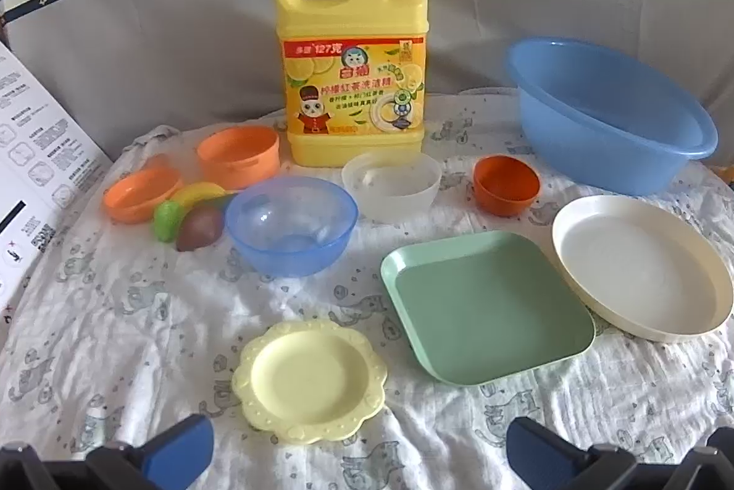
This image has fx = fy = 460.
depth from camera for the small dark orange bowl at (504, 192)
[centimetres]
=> Somewhere near 43.2 cm.
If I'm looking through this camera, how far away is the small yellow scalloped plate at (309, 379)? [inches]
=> Close to 11.7 in.
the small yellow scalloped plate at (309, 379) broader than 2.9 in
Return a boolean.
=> true
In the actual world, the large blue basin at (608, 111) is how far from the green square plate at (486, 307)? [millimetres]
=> I'd say 430 mm.
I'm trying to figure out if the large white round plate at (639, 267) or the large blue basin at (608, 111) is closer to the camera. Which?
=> The large white round plate, I think.
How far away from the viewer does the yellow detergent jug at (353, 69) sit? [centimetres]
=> Depth: 40.8 cm.
